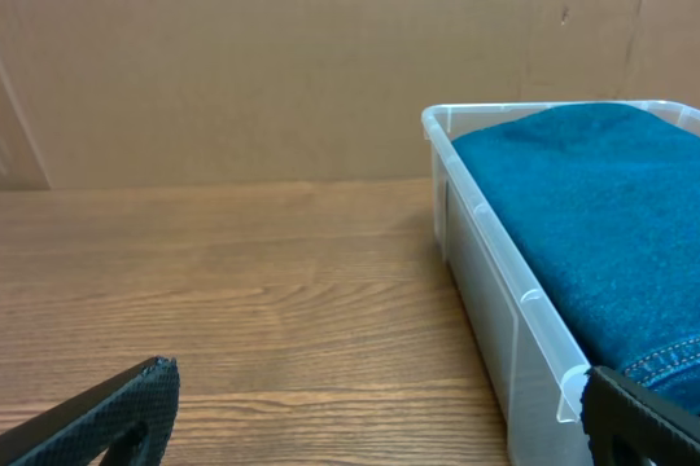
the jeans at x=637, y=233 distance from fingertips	22.1 cm.
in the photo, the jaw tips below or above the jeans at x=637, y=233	Below.
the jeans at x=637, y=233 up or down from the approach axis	Down.
